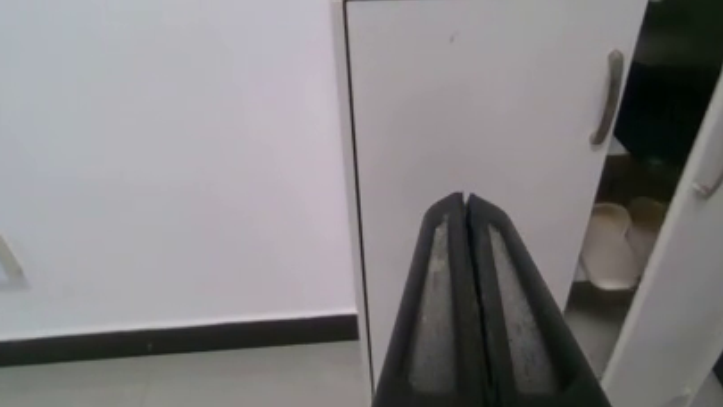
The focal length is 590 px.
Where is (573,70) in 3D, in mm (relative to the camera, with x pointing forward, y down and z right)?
(486, -112, 179)

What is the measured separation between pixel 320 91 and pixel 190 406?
0.606 m

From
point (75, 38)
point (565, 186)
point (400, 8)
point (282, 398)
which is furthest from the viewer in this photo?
point (282, 398)

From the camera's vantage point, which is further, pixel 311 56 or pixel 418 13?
pixel 311 56

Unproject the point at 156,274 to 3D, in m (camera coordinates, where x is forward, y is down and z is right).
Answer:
(0.999, 0.118, -0.336)

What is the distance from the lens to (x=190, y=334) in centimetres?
108.5

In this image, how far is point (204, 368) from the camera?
109.0 centimetres

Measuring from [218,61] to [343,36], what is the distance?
1.230ft

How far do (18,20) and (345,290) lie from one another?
0.602 m

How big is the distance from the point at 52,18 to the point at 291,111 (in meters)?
0.293

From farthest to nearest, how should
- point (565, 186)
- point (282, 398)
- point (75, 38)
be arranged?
point (282, 398), point (75, 38), point (565, 186)

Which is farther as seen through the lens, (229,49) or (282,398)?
(282,398)

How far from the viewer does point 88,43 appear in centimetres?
75.7

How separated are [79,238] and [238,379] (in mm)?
359

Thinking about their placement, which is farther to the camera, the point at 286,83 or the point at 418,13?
the point at 286,83

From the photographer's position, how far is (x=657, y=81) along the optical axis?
69.9cm

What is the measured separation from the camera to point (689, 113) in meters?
0.654

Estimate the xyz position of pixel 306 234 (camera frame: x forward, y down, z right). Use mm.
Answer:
(959, 51, -87)

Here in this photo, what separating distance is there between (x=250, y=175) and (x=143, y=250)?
0.233 meters

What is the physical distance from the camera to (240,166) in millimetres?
874

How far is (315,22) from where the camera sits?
744mm

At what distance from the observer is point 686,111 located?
0.657 m

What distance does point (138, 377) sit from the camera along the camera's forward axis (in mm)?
1086
